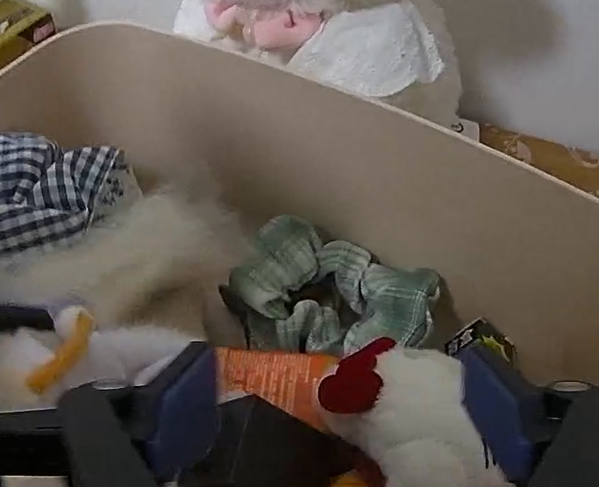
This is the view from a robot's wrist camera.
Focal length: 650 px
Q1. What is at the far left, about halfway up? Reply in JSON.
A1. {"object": "dark and white checkered cloth"}

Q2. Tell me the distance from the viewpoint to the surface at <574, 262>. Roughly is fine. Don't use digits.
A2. two hundred thirty-two millimetres

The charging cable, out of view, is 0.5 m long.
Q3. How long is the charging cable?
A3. The charging cable is 0.5 m long.

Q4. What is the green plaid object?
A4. A fabric scrunchie

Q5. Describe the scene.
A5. A beige bin holds a jumble of soft toys, fabric items and small packages, seen from just above. Dark gripper fingers reach in from the bottom of the picture. Behind the bin, a white and pink fluffy item rests against a pale wall.

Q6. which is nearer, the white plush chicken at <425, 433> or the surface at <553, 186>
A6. the white plush chicken at <425, 433>

